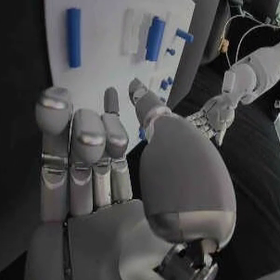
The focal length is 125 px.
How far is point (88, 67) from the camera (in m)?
0.15
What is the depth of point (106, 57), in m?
0.16
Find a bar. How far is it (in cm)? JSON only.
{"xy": [73, 38], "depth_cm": 10.4}
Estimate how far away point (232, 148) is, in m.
1.08
